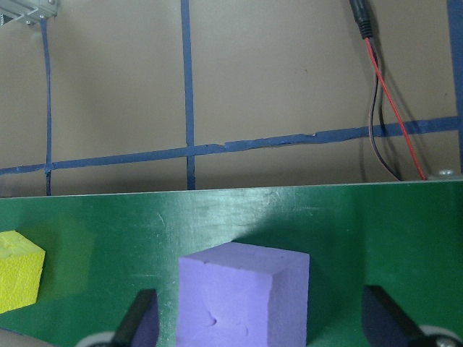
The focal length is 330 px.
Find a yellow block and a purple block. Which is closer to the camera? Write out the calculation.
Yellow block: at (16, 271), depth: about 31.7 cm
Purple block: at (242, 304), depth: about 16.5 cm
Comparison: 16.5 < 31.7
Answer: purple block
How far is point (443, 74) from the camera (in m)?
0.232
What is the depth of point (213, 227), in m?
0.246
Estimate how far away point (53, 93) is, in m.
0.457
